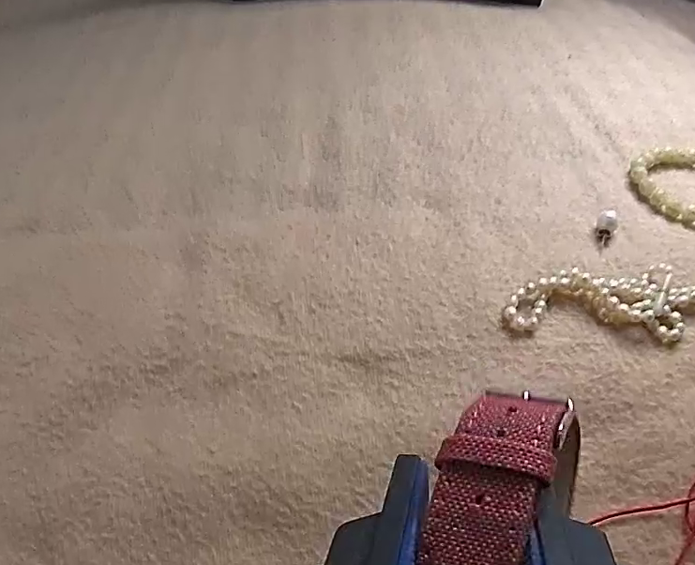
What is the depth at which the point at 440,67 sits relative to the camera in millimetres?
284

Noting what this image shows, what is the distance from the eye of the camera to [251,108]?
0.858 ft

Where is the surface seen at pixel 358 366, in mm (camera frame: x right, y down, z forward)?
(3, 25, 171)

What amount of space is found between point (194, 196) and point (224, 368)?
0.266 feet

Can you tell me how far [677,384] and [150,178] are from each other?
0.215 m

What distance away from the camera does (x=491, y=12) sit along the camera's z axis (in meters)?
0.334

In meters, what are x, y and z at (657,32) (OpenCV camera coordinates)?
(0.205, -0.181, 0.334)

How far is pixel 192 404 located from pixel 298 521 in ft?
0.157

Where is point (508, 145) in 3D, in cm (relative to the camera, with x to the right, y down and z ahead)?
(6.8, -6.1, 23.9)

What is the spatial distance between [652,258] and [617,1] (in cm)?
28.3

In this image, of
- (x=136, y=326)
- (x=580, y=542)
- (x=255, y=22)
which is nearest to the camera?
(x=580, y=542)

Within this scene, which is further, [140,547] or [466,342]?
[466,342]

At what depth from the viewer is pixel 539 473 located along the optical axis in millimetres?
89

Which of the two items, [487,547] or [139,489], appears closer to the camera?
[487,547]

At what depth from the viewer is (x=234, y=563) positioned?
0.136 m

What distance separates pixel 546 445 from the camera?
0.094 m

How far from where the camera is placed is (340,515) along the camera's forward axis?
0.143m

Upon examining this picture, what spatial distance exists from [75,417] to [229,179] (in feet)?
0.361

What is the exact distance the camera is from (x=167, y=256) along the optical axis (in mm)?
203

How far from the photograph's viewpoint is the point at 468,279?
0.191 m

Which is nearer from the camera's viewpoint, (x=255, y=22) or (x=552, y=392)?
(x=552, y=392)

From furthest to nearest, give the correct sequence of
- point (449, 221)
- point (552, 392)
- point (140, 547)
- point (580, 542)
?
point (449, 221)
point (552, 392)
point (140, 547)
point (580, 542)

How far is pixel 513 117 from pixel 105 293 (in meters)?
0.189
